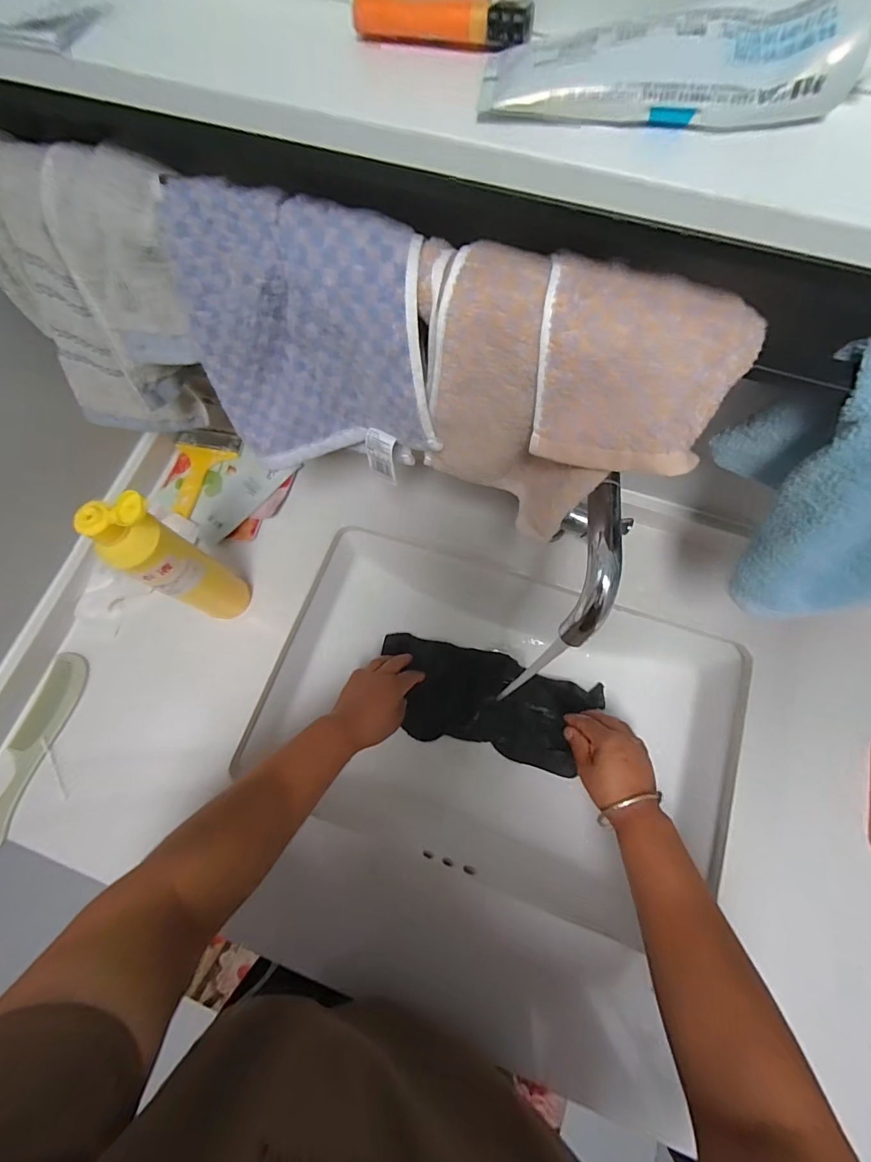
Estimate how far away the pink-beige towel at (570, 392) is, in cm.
30.8
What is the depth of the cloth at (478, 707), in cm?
64.4
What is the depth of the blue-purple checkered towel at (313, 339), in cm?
32.7
